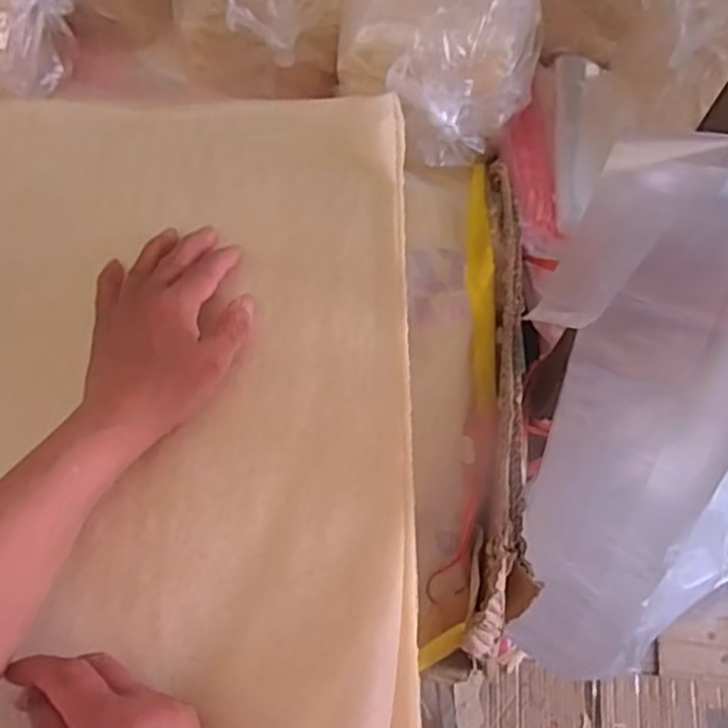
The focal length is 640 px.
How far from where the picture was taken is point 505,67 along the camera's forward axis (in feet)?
1.678

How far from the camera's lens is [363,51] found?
1.669 ft

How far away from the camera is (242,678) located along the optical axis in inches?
12.49

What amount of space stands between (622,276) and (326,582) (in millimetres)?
209

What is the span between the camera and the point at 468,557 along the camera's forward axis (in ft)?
1.366

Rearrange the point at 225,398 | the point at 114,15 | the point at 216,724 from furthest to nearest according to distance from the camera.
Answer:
the point at 114,15 → the point at 225,398 → the point at 216,724

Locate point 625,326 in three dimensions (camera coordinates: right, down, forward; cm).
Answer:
(11.5, -1.5, 29.3)

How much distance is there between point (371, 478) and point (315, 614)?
0.082 metres

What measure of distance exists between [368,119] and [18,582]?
0.384 m

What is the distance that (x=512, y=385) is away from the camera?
1.380 feet

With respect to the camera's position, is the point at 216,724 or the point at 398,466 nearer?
the point at 216,724

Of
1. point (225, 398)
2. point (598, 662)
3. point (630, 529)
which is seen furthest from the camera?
point (598, 662)

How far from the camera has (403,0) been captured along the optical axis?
1.665ft

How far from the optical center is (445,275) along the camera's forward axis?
498mm

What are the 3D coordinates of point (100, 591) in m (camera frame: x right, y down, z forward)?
(-0.144, 0.125, 0.330)

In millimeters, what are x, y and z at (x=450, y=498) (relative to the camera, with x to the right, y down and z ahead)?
(58, 92, 424)

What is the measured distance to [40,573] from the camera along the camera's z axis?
0.291m

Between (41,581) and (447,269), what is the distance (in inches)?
13.70

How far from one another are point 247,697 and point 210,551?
8.0cm

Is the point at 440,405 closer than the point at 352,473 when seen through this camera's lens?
No

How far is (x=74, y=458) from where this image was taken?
1.019ft

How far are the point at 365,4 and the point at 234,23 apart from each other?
3.95 inches

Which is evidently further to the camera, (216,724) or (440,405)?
(440,405)
